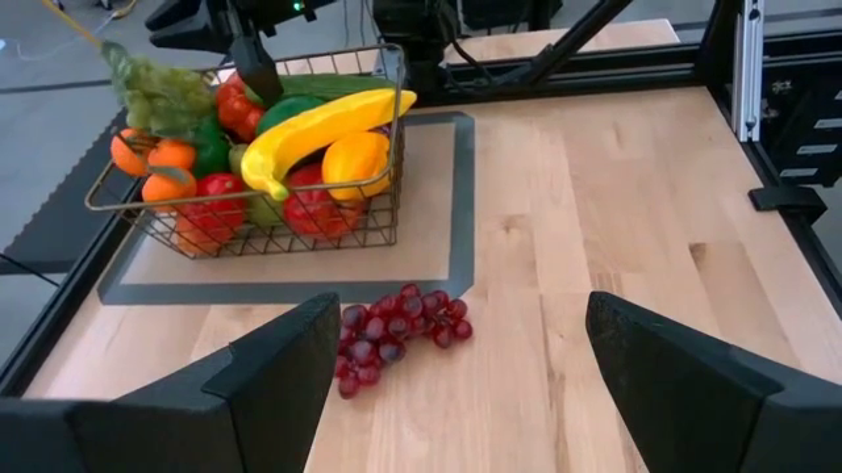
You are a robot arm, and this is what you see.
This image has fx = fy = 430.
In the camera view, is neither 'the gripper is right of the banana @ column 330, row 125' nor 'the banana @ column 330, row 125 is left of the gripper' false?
yes
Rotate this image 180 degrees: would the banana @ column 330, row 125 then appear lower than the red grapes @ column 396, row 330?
yes
